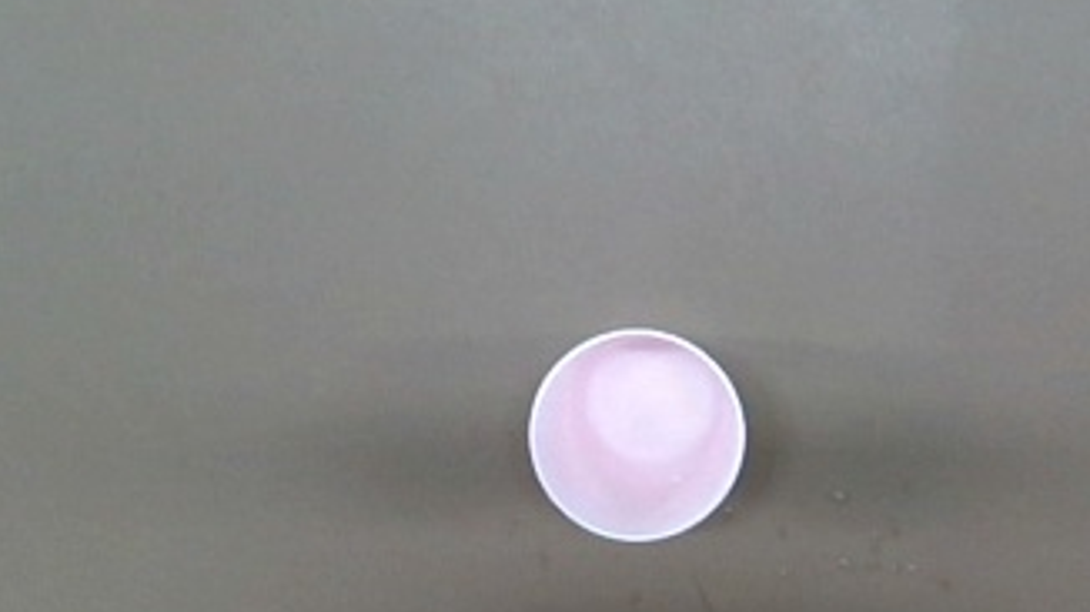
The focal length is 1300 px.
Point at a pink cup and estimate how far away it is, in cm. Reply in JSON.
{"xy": [636, 416], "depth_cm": 52.6}
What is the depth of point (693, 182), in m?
0.523
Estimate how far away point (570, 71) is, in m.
0.515
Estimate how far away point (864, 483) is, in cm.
54.7
